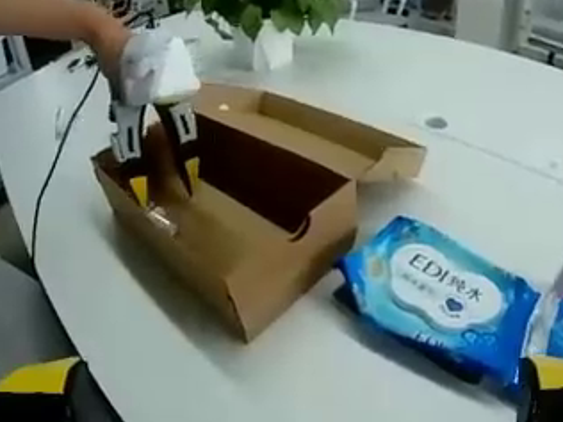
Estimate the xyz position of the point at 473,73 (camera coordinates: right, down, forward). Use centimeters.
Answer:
(44.3, -31.8, 75.0)

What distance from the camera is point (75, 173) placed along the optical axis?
58.7 centimetres

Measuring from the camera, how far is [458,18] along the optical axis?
2634 millimetres

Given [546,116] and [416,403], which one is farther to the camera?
[546,116]

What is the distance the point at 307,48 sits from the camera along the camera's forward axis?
96.1 cm

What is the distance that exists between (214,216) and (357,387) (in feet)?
0.87

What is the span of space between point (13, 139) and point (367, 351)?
3.098 ft

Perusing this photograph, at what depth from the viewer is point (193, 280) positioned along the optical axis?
0.33m

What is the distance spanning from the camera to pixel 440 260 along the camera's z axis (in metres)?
0.32

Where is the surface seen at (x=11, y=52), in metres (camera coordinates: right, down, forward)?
(-1.755, -0.998, 1.798)

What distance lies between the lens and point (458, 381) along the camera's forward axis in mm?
261

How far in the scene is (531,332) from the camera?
0.789ft

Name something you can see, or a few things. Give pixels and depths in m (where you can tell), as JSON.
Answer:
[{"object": "box", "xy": [262, 253]}, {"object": "blue soft wipes pack", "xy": [442, 296], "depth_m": 0.290}, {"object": "white table", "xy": [494, 136], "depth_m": 0.538}]

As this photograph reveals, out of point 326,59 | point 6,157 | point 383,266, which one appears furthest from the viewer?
point 326,59

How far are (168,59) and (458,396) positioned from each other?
39.1 centimetres

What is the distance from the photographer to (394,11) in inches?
120.53

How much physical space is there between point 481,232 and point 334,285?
185 mm

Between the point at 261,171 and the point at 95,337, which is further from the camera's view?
the point at 261,171
